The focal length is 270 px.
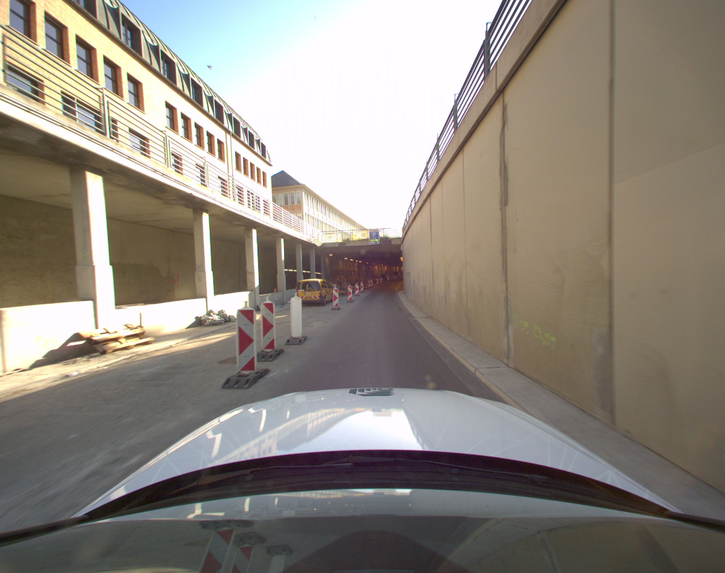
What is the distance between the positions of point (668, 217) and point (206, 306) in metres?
12.1

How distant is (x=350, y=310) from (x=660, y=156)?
13.5 metres

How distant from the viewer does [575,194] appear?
292 centimetres

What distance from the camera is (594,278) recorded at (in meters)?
2.74

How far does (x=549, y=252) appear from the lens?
134 inches

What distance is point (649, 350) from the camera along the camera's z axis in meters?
2.22

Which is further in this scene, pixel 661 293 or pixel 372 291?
pixel 372 291

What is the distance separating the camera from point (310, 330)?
9.00 meters

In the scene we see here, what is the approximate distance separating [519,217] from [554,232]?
87 centimetres

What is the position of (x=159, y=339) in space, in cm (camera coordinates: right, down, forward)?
(-583, 152, 760)

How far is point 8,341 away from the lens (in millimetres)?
4897

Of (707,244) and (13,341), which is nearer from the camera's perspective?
(707,244)

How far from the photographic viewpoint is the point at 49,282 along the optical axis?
9.48 metres

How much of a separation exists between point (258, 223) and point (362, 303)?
8.26 metres

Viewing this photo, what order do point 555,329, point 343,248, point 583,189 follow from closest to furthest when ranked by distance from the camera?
point 583,189, point 555,329, point 343,248

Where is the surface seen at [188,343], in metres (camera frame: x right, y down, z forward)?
(-4.81, 1.55, 7.31)

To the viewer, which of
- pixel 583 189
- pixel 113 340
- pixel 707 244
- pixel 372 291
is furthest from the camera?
pixel 372 291

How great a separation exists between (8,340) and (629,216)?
9.18 metres

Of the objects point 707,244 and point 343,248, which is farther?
point 343,248

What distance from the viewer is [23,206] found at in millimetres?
8827

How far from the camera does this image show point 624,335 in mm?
2433

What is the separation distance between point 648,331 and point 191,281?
63.7ft

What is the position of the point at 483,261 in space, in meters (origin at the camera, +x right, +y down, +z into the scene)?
(2.33, -0.46, 5.47)
